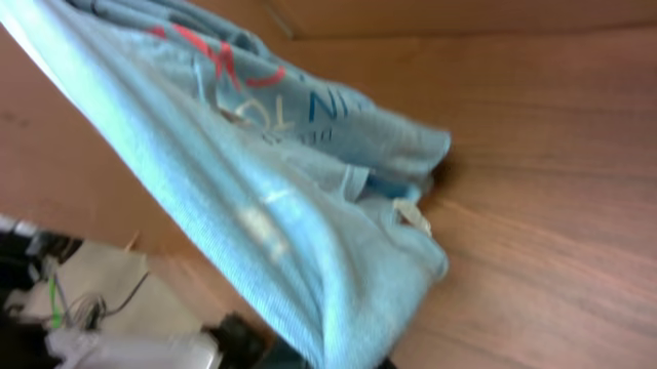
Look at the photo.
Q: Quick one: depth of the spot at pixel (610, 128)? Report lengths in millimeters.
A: 486 millimeters
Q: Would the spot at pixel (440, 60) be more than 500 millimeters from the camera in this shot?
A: yep
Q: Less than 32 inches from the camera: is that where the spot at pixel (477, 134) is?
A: yep
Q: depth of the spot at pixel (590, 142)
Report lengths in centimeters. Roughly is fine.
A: 49 centimeters
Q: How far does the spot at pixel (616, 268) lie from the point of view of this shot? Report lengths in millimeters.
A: 412 millimeters
